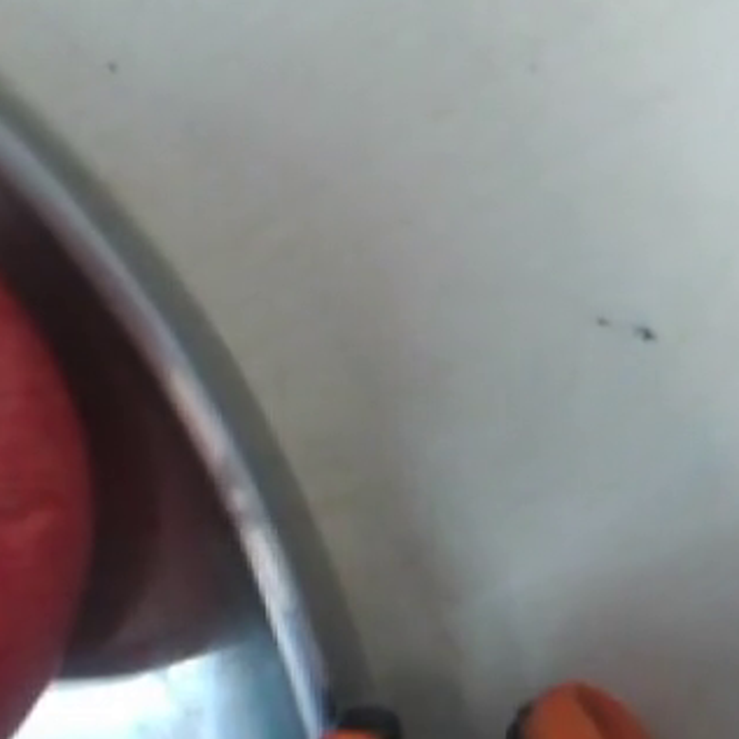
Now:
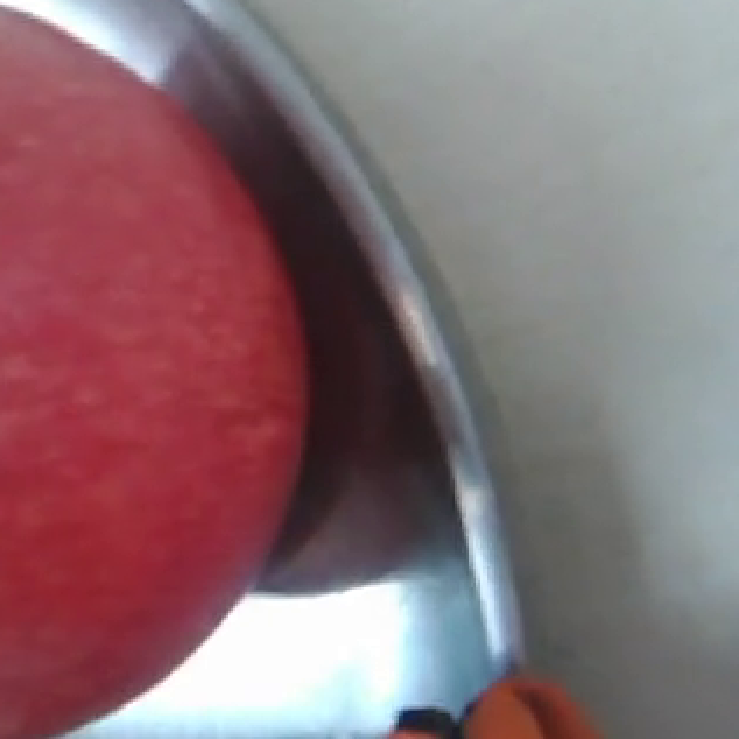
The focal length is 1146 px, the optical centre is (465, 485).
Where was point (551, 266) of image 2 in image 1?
[287, 316]
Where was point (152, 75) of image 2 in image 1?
out of view
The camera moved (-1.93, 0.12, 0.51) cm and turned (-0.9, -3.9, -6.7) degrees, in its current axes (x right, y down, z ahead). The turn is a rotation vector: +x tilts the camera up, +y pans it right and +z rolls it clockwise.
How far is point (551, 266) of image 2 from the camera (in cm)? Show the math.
Same point in image 1: (287, 316)
Lens distortion: small
Without the rotation = (287, 316) rotated by (0.9, 3.9, 6.7) degrees = (387, 284)
Disparity in x = 387 - 551 = -164 px
Pixels from centre = 387 - 465 = -78 px
Depth = (focal length * move right - pixels from centre * move ahead) / disparity = (1146 * (-1.93) - (-78) * 0.51) / (-164) = (-2211.78 - (-39.78)) / (-164) = -2172 / (-164) = 13.2 cm
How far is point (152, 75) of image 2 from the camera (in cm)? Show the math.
Same point in image 1: out of view, so can't triangulate
Estimated depth: about 14.3 cm
